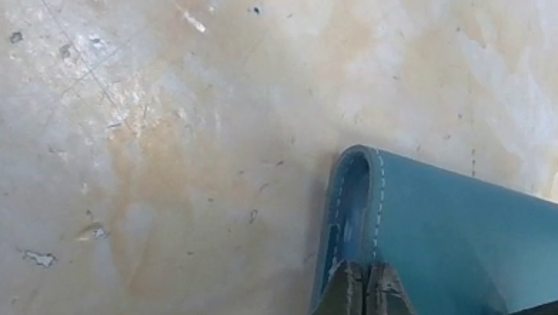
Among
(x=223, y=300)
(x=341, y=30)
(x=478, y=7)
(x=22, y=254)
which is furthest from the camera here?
(x=478, y=7)

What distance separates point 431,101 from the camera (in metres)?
0.184

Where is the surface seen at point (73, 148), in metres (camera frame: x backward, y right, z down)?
(-0.124, -0.039, -0.001)

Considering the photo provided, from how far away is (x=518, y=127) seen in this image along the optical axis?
0.212 m

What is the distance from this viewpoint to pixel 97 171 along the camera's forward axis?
127 mm

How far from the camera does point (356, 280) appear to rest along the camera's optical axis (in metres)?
0.128

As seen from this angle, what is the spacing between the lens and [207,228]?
14.0cm

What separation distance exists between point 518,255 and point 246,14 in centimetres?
10.2

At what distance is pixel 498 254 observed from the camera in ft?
0.554

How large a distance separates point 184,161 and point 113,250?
2.4cm

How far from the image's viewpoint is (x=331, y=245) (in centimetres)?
15.6

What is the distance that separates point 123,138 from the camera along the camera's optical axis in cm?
13.0

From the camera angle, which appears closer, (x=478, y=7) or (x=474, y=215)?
(x=474, y=215)

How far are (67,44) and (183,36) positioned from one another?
0.079ft

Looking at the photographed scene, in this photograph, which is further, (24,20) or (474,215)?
(474,215)

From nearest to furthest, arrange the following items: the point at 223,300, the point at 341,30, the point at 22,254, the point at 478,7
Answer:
1. the point at 22,254
2. the point at 223,300
3. the point at 341,30
4. the point at 478,7

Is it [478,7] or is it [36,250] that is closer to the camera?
[36,250]

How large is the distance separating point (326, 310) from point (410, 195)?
0.181ft

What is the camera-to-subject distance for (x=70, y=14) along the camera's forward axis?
12.5cm

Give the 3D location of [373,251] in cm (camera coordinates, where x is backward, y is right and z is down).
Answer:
(-14.6, 2.3, 2.3)

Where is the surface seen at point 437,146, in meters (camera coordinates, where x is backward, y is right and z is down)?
(-0.186, 0.049, -0.004)

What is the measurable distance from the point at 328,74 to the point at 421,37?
0.039m

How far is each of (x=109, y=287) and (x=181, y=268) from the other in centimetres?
1.6
